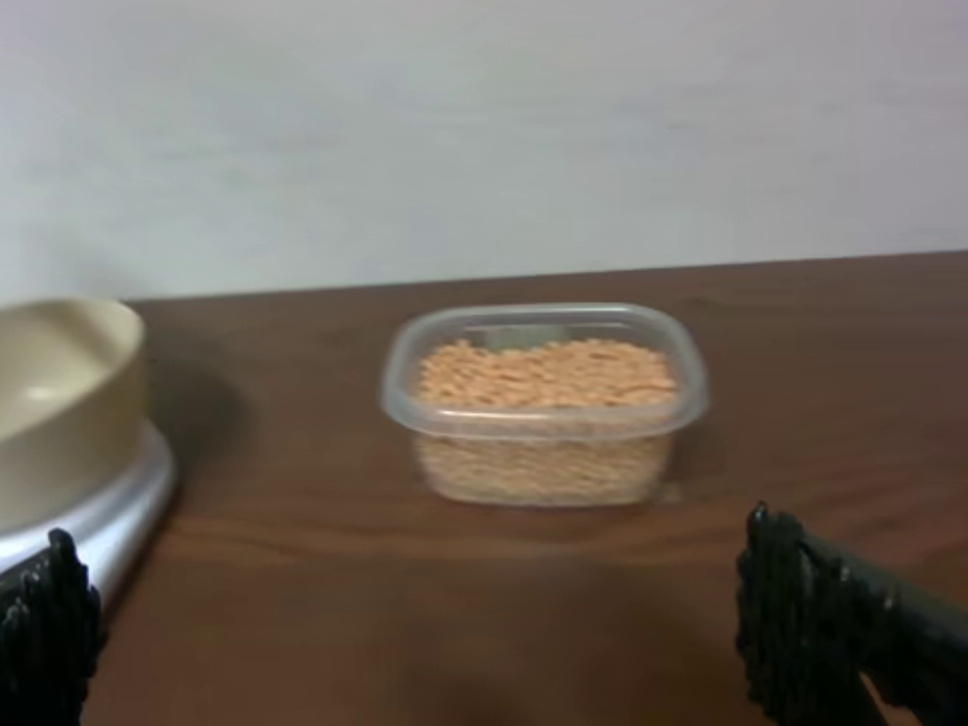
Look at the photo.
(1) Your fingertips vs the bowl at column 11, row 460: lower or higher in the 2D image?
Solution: lower
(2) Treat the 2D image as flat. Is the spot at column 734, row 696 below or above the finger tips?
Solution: below
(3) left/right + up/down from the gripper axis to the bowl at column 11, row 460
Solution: 17.3 cm left / 8.8 cm down
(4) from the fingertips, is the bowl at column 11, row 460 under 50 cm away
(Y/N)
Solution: Y
